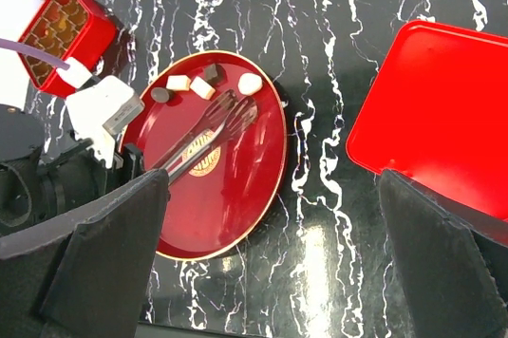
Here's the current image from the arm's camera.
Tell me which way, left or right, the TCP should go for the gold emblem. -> left
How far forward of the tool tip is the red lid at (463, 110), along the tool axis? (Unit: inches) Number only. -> 7.5
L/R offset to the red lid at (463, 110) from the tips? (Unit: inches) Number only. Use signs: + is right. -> +8.0
